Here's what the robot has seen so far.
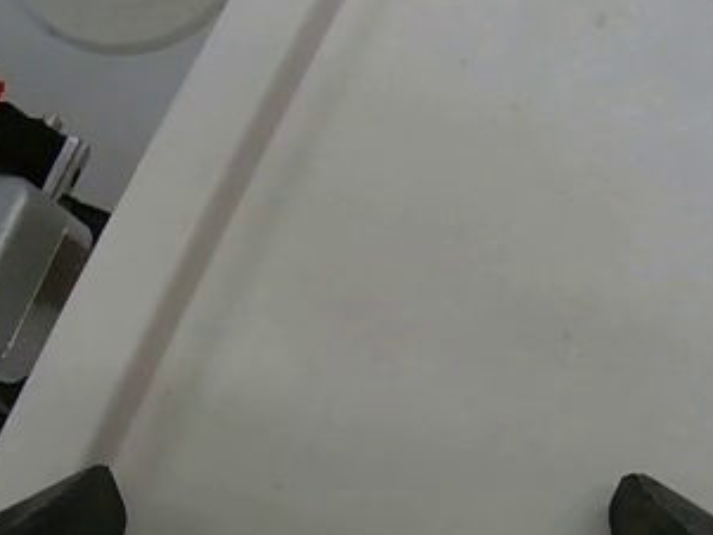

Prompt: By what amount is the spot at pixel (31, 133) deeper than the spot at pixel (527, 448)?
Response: 6.5 cm.

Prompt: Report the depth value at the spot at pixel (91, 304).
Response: 16.2 cm, roughly.

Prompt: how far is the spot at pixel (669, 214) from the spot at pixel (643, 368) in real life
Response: Looks like 3.0 cm.

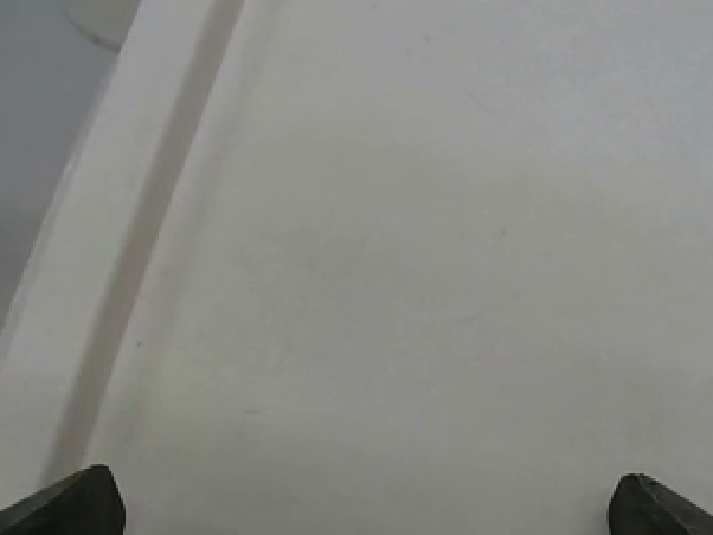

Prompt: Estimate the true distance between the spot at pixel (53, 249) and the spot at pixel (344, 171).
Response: Roughly 5.4 cm in a straight line.

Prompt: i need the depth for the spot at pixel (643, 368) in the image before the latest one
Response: Estimated at 16.0 cm.

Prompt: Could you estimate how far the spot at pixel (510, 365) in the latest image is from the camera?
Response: 16.1 cm.

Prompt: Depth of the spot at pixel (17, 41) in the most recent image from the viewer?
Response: That's 49.7 cm.

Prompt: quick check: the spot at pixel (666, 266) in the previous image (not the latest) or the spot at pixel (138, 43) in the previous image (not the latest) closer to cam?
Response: The spot at pixel (666, 266) in the previous image (not the latest) sits closer.

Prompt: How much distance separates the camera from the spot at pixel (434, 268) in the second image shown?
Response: The depth is 16.9 cm.

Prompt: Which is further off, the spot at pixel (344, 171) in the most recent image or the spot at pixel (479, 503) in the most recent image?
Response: The spot at pixel (344, 171) in the most recent image, I'd say.

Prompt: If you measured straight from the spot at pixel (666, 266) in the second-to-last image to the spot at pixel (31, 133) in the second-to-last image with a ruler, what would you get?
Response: That's roughly 14.4 cm.

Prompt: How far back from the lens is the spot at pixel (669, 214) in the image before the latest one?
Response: Roughly 17.1 cm from the viewpoint.

